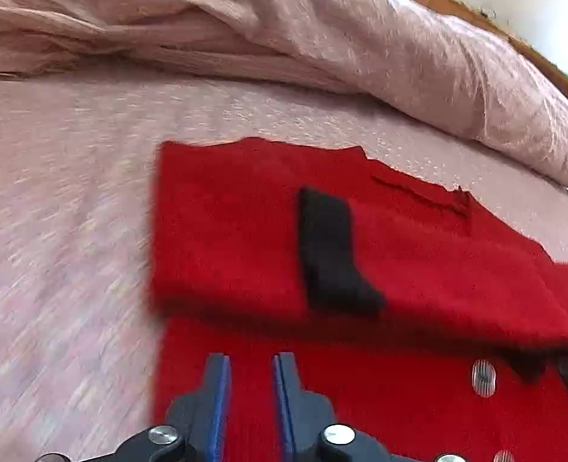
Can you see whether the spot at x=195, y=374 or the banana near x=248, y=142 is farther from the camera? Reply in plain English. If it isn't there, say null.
null
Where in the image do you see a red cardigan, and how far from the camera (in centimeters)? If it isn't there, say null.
x=311, y=239, 22.4 cm
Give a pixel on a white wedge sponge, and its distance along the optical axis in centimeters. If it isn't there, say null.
null
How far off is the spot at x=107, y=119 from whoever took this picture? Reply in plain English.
29.4 cm from the camera.
